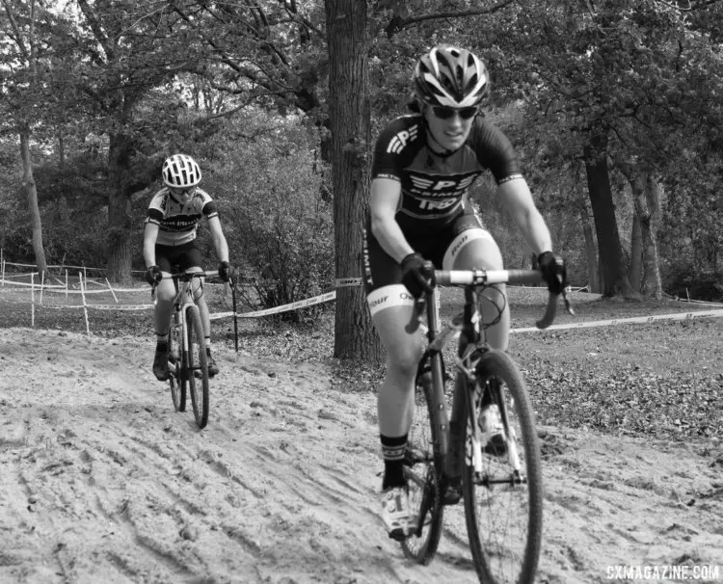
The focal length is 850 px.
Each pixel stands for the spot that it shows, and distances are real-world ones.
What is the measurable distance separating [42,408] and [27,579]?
4307mm

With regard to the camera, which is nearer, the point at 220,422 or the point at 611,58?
the point at 220,422

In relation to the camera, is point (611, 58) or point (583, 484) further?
point (611, 58)

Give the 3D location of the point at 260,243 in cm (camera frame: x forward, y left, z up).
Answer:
(1525, 180, 87)

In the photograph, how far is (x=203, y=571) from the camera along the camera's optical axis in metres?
4.06

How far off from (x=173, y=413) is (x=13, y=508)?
287 centimetres

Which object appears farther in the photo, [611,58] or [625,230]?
[625,230]

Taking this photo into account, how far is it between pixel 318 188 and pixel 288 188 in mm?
880

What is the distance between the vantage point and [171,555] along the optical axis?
4285 millimetres

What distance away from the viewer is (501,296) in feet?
12.8

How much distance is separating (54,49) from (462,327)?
17890mm

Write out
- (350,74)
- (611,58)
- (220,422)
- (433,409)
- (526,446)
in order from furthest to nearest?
(611,58) > (350,74) > (220,422) > (433,409) > (526,446)

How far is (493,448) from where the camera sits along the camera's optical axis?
3455mm

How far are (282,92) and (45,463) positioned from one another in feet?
46.0

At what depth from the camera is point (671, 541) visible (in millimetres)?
4191

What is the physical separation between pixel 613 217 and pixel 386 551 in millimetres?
23213

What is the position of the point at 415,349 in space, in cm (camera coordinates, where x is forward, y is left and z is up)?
(396, -25, -27)

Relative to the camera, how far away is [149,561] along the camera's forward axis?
424 cm

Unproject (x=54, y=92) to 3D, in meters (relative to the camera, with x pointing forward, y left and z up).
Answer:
(18.77, 6.76, 4.40)

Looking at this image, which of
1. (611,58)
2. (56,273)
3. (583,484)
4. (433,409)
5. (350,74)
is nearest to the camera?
(433,409)

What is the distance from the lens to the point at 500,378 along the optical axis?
3.40 meters

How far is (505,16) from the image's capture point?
16703 millimetres

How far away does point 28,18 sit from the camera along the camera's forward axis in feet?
95.6
